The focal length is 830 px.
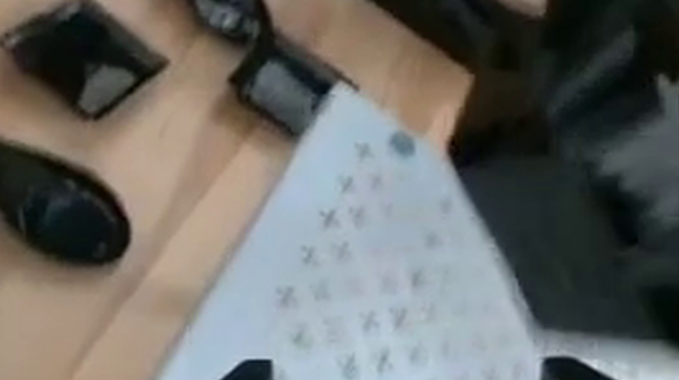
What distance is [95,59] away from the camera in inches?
16.83

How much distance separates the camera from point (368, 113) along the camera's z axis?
0.926 ft

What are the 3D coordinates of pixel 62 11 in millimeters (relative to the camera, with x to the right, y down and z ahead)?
(-140, -90, 434)

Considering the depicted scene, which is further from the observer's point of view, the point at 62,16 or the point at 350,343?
the point at 62,16

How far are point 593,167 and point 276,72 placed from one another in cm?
30.4

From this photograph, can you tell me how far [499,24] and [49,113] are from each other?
12.74 inches

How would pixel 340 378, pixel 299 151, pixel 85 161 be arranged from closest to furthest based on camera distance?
pixel 340 378, pixel 299 151, pixel 85 161

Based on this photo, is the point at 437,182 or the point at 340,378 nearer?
the point at 340,378

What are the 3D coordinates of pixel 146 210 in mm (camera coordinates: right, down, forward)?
(-93, 10, 405)

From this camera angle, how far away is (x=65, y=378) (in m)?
0.34

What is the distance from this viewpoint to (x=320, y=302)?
0.23 meters

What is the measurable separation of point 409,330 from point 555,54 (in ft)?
0.28

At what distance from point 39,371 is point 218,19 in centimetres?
23.3

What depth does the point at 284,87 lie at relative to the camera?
476mm

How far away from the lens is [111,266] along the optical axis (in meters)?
0.38

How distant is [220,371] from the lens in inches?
8.06

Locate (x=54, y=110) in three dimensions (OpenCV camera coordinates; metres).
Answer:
(-0.138, -0.038, 0.413)

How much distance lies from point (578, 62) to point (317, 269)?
89 mm

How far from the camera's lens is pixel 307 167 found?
25.7 centimetres

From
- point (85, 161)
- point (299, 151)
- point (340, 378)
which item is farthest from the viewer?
point (85, 161)

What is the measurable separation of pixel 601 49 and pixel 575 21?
0.01m

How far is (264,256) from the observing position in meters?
0.23
